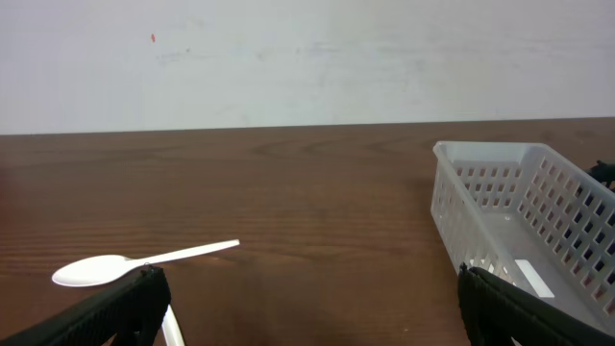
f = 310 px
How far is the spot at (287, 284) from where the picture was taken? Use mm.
I'd estimate 295 mm.
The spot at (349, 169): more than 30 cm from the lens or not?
Yes.
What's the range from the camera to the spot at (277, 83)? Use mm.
The camera is 572 mm from the spot at (277, 83).
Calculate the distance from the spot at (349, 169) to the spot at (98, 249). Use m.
Straight line: 0.329 m.
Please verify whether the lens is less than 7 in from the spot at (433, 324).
No.
